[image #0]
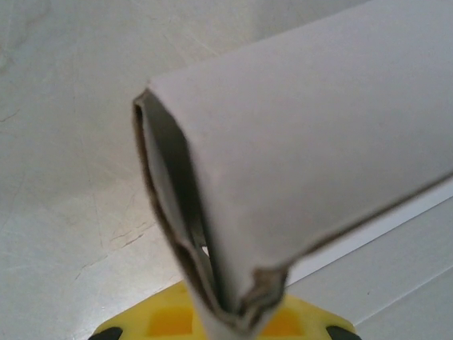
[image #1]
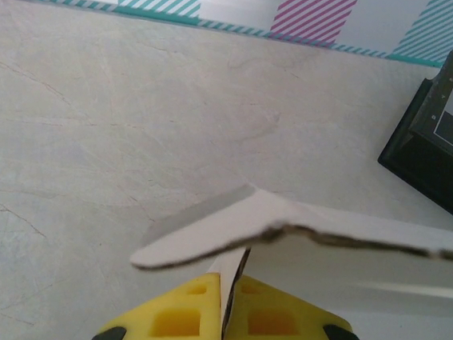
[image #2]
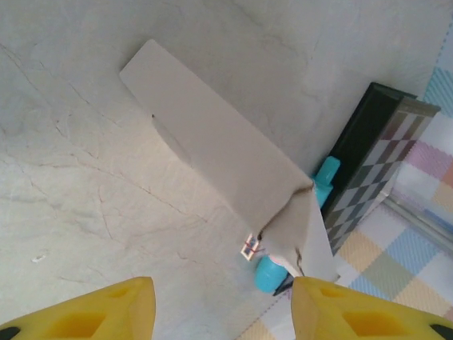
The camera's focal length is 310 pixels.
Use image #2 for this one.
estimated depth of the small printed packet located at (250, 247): 17 in
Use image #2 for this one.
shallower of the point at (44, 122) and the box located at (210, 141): the box located at (210, 141)
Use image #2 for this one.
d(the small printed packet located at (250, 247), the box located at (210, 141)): 12 in
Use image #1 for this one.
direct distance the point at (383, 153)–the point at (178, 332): 10 in
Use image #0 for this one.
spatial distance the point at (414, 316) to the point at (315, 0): 8 in
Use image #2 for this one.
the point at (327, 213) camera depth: 18 in
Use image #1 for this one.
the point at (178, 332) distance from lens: 3 in
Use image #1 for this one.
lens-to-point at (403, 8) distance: 15 in
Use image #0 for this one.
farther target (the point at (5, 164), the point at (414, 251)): the point at (414, 251)
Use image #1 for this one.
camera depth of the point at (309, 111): 12 in
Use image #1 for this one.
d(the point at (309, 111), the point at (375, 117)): 3 in
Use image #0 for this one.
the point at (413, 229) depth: 8 in
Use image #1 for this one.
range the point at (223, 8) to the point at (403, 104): 9 in
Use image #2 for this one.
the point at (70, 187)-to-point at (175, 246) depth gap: 5 in
